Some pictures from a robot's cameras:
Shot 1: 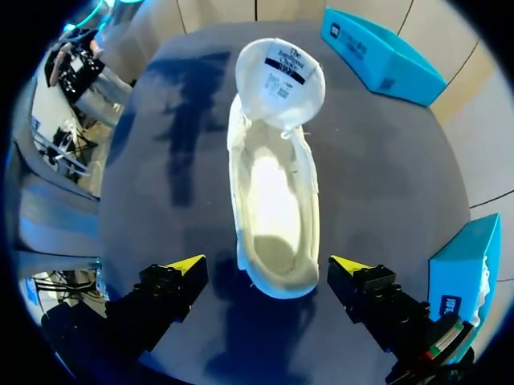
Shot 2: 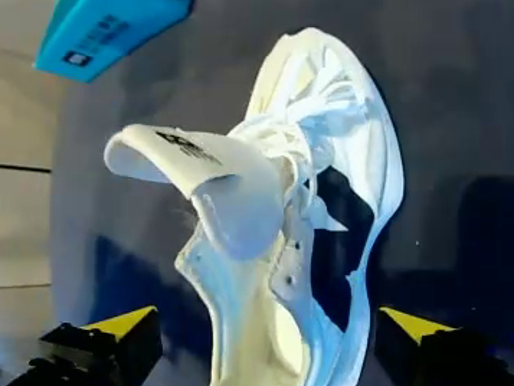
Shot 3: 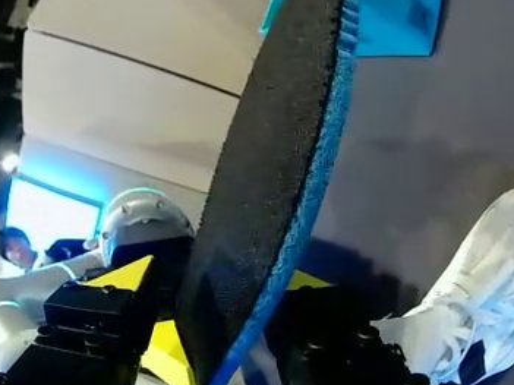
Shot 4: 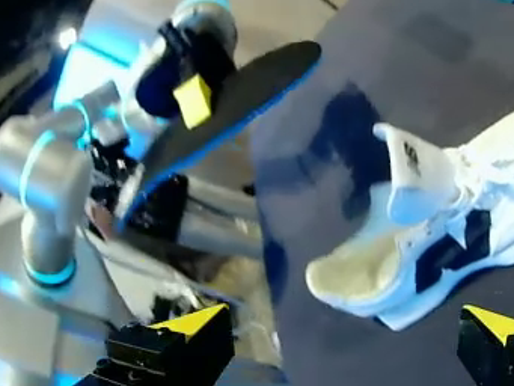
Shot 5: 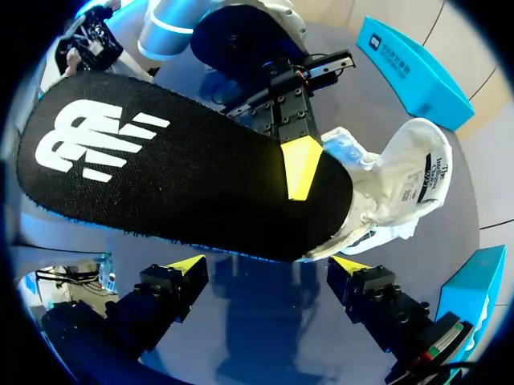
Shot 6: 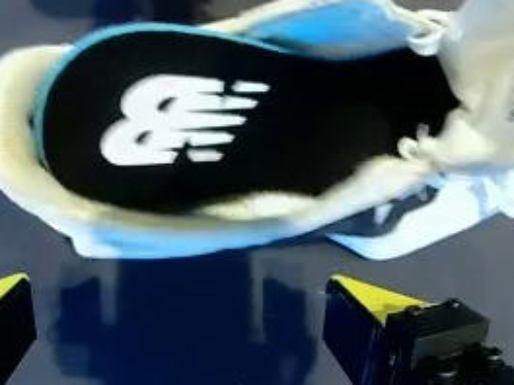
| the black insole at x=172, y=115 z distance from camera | 124 millimeters |
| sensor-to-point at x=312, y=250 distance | 218 millimeters |
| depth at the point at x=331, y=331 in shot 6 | 124 millimeters |
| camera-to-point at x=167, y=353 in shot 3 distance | 111 millimeters |
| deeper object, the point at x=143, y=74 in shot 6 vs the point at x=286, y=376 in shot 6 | The point at x=286, y=376 in shot 6 |
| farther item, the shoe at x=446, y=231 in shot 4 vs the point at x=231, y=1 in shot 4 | The point at x=231, y=1 in shot 4 |
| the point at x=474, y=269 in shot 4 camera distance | 237 millimeters |
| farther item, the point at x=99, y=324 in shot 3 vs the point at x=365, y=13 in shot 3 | The point at x=365, y=13 in shot 3 |
